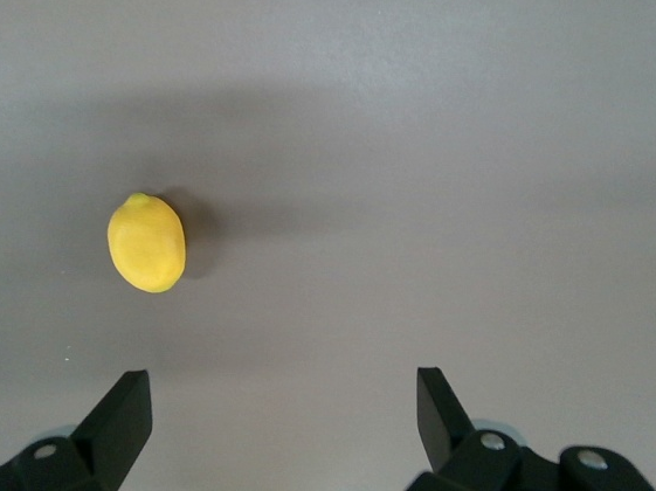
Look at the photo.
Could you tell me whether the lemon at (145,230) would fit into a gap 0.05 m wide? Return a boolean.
False
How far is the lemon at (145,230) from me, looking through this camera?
Estimated at 0.375 m.
